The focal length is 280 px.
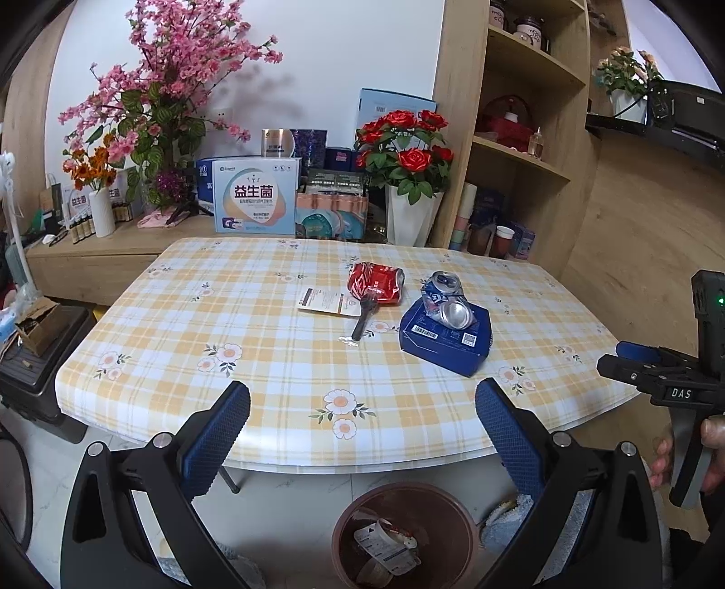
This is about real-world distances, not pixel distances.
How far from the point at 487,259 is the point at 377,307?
49.8 cm

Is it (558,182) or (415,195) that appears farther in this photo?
(558,182)

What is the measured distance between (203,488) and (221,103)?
1.222 meters

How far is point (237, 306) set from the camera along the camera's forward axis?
46.0 centimetres

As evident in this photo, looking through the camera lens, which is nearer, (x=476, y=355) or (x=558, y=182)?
(x=476, y=355)

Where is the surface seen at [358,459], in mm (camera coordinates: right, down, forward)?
(-2, 176, 276)

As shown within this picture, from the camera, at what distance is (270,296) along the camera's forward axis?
499 millimetres

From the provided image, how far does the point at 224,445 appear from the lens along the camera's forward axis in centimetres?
8.1

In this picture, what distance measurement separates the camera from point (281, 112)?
2.806ft

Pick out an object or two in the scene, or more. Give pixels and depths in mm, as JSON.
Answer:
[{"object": "white printed card", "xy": [328, 303], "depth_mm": 477}, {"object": "crushed blue-and-silver can", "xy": [447, 301], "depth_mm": 432}, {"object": "flat dark-blue cardboard box", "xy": [447, 339], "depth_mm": 393}, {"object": "yellow-checked floral tablecloth", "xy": [272, 363], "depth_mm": 366}, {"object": "crushed red drink can", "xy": [376, 283], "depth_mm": 522}, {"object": "black plastic fork", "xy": [362, 319], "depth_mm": 455}]

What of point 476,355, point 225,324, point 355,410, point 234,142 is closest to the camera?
point 355,410

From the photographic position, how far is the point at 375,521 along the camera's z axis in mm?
548

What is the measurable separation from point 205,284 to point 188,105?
30.37 inches

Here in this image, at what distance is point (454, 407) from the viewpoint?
338mm

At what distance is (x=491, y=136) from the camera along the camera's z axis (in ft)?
2.102

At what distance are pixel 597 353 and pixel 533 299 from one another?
23.1 centimetres

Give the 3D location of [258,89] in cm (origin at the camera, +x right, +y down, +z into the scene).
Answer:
(-39.2, -81.2, 78.8)

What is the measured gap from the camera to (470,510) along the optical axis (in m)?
0.589
